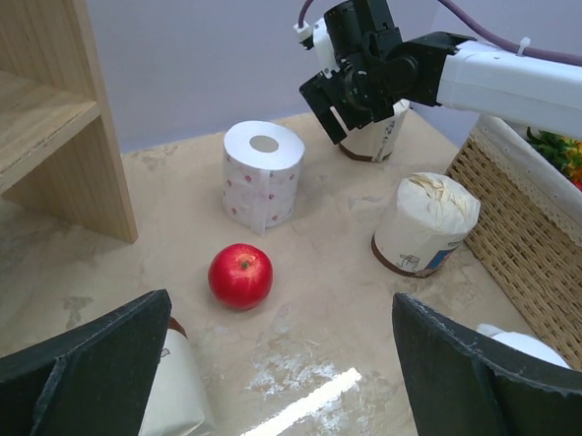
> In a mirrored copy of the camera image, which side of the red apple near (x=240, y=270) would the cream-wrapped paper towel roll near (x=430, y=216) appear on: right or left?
Left
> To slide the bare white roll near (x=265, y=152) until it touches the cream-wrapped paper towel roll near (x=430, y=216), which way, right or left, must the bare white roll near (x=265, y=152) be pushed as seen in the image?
Right
